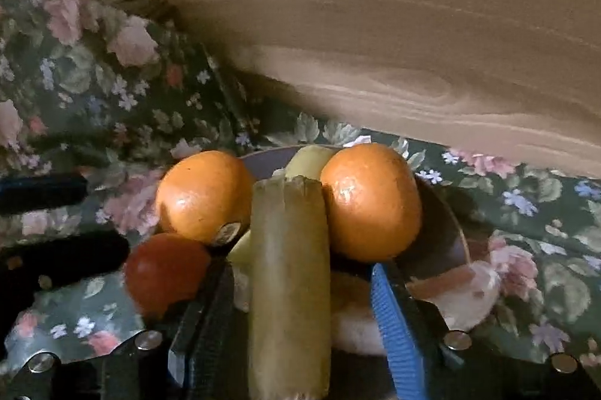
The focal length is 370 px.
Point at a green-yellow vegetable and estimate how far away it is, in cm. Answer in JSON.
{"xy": [288, 217], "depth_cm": 16.6}
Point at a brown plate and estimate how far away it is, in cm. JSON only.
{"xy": [362, 382], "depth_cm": 16.1}
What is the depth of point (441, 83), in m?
0.27
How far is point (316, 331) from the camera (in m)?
0.15
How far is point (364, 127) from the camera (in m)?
0.32
